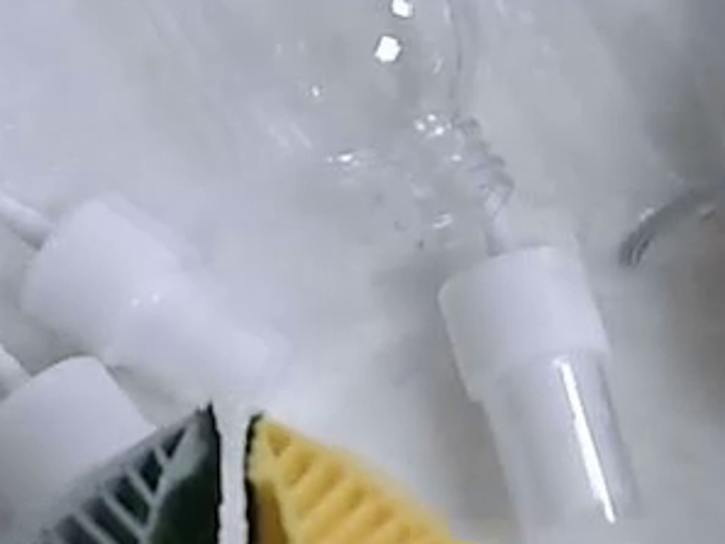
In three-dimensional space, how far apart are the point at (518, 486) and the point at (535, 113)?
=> It comes to 2.9 in.
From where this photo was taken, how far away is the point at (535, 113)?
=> Roughly 7.9 in.
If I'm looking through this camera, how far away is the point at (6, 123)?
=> About 7.7 in.
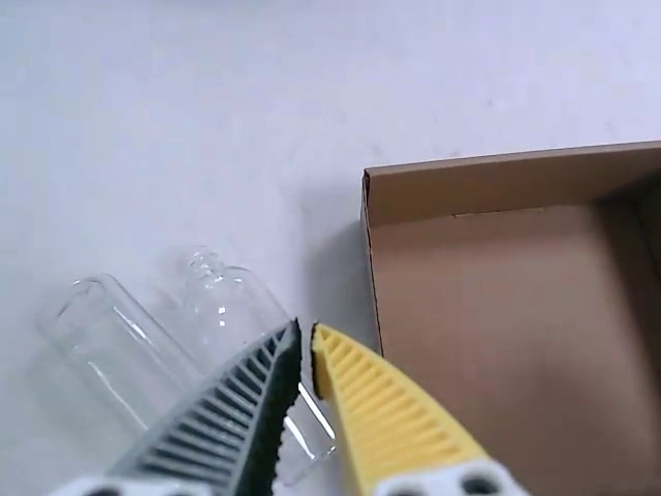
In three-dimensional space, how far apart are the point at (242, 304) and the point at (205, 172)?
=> It comes to 3.3 in.
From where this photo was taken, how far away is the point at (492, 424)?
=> Roughly 8.6 in.
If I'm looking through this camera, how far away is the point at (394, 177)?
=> About 8.2 in.
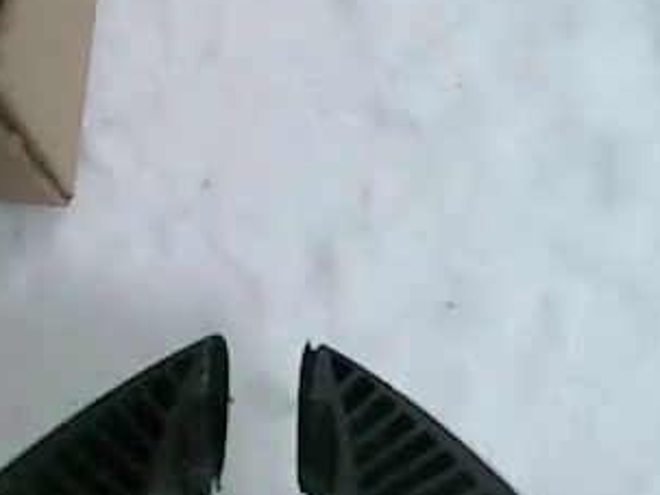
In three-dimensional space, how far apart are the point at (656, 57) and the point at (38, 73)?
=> It comes to 4.7 in.
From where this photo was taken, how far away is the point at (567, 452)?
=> Roughly 6.9 in.
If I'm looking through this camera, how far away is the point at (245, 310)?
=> About 6.9 in.
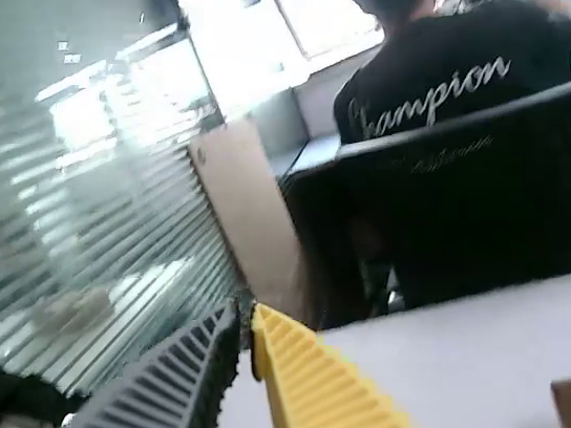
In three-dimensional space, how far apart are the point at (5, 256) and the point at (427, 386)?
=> It comes to 24.7 in.
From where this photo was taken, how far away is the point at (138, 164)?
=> Roughly 40.8 in.
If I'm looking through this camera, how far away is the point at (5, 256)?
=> About 28.3 in.
